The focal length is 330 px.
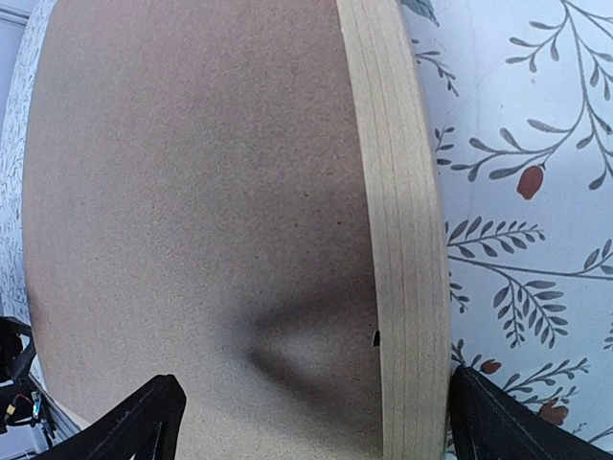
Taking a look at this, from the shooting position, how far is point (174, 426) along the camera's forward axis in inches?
3.42

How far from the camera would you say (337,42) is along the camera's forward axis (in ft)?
0.312

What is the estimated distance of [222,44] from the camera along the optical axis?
0.117 m

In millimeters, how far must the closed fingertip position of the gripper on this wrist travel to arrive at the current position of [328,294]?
33

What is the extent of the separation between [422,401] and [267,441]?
0.077 metres

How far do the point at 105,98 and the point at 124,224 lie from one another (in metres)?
0.078

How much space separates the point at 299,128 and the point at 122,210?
104mm

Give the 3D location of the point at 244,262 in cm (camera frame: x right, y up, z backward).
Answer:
(-2.3, -1.2, -11.7)

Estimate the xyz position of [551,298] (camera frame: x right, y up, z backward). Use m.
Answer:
(0.076, -0.022, -0.081)

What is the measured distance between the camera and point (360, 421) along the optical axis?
9.7cm

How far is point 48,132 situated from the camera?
0.638 feet

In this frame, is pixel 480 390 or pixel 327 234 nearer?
pixel 480 390

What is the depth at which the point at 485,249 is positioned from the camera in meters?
0.091

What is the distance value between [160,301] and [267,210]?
7.3cm

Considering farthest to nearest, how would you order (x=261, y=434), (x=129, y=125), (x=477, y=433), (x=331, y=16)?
(x=129, y=125)
(x=261, y=434)
(x=331, y=16)
(x=477, y=433)

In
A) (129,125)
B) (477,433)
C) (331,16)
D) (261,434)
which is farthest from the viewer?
(129,125)

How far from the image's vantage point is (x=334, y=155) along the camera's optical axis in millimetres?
98

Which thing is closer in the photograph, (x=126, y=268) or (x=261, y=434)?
(x=261, y=434)

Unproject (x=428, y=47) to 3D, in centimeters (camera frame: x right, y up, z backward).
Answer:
(4.2, 6.3, -9.6)

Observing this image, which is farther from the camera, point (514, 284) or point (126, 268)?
point (126, 268)

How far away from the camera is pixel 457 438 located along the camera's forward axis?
0.081 metres

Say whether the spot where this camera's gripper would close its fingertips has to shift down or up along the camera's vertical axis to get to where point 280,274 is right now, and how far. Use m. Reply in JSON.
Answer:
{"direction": "up", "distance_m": 0.037}

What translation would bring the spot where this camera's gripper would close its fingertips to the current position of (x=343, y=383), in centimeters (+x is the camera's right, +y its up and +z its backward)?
(1.0, 0.0, -0.7)

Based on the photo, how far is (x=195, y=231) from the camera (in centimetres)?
12.7

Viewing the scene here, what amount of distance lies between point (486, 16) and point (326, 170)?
0.264ft

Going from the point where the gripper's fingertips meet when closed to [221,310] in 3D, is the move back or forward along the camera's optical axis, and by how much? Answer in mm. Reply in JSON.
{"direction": "forward", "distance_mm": 30}

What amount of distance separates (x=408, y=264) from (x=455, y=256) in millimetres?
26
